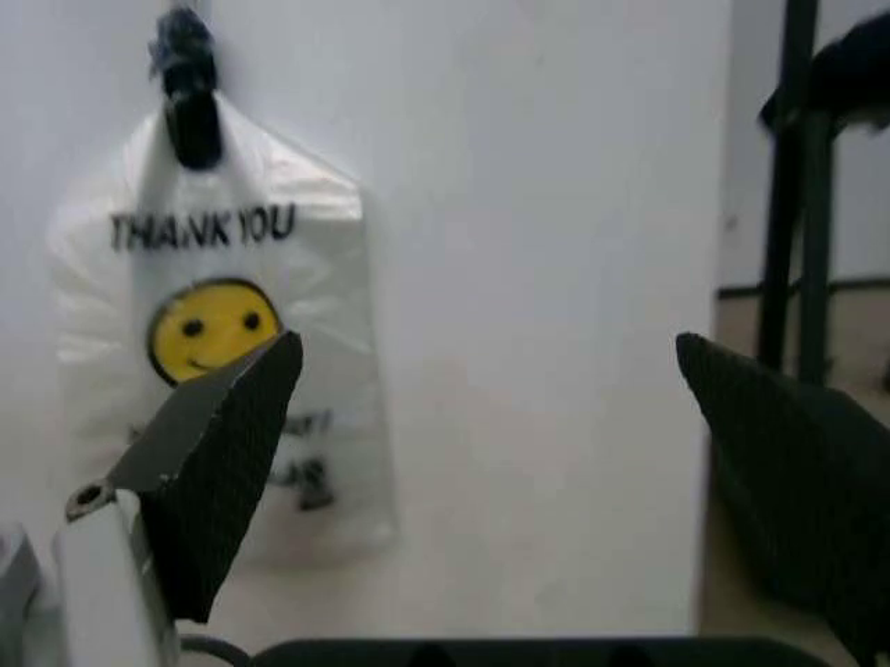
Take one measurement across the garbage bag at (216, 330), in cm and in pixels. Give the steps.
Real size ≈ 29.9 cm
Edge pixels: (57, 348), (370, 314)
Apparent size = √((370 - 57)² + (348 - 314)²) = 315 px
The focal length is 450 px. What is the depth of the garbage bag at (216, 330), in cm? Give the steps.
Distance from the camera = focal length · real size / apparent size = 450 · 29.9 / 315 = 42.7 cm
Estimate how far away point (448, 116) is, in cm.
43.9
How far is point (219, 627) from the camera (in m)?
0.510
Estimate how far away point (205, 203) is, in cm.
43.2
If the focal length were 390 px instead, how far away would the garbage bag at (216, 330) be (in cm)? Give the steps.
Distance from the camera = focal length · real size / apparent size = 390 · 29.9 / 315 = 37.0 cm
